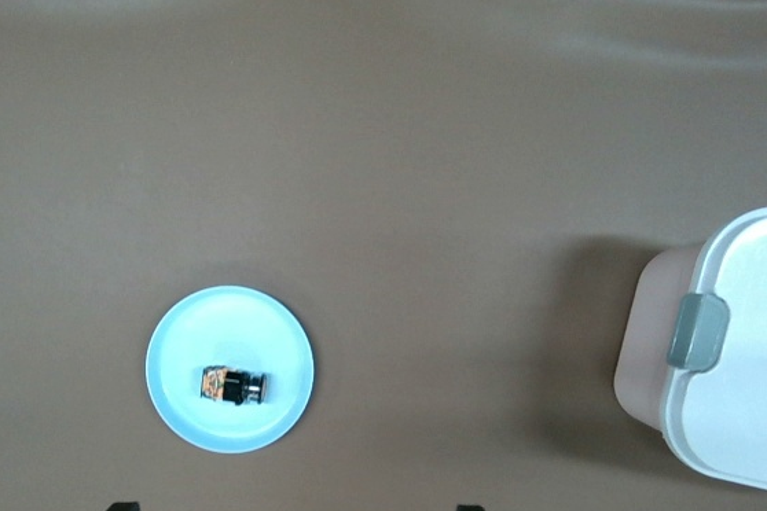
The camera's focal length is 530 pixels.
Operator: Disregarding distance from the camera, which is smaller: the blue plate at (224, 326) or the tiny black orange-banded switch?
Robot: the tiny black orange-banded switch
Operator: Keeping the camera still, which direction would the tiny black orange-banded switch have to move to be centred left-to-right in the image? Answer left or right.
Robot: right
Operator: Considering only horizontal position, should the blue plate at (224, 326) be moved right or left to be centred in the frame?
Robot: right
